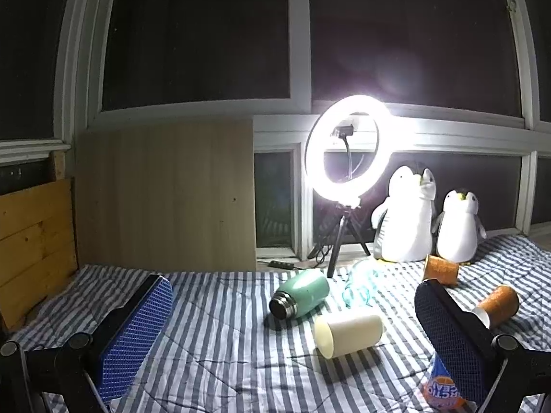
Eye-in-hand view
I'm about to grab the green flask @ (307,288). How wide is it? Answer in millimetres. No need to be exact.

My estimate is 74 millimetres.

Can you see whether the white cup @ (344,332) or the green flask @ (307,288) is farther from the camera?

The green flask is further.

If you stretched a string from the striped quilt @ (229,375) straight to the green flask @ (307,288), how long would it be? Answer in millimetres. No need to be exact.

The distance is about 233 millimetres.

